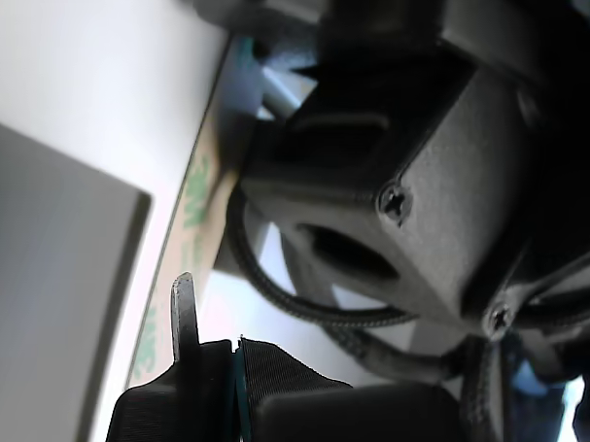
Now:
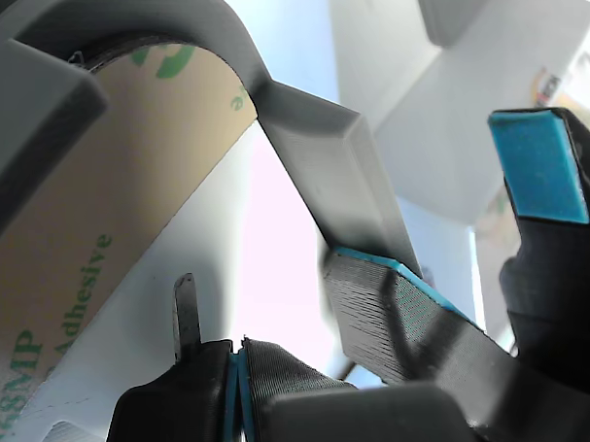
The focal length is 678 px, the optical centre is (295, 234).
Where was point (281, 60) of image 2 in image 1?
out of view
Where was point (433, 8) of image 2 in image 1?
out of view
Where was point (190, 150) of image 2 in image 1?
out of view
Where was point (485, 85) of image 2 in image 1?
out of view
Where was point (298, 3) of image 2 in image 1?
out of view
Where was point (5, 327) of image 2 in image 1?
out of view
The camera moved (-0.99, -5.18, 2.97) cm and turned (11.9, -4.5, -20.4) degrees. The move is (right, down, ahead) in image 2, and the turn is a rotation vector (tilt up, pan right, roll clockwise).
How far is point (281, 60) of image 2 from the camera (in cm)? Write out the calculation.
Match in image 1: out of view, so can't triangulate
Estimated depth ~ 25.9 cm
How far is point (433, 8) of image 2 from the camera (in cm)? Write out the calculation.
Match in image 1: out of view, so can't triangulate
Estimated depth ~ 32.6 cm
